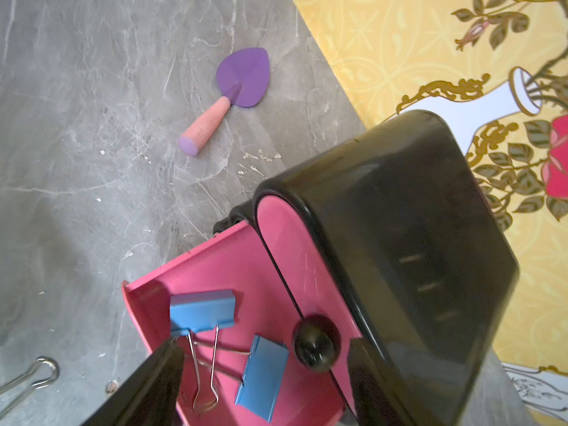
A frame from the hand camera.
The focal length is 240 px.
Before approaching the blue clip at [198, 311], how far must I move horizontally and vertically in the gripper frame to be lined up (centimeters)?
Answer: 5.0 centimeters to the left, then 6.0 centimeters down.
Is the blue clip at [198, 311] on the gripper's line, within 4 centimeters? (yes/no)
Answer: No.
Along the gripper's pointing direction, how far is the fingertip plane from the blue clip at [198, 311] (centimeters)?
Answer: 7.3 centimeters.
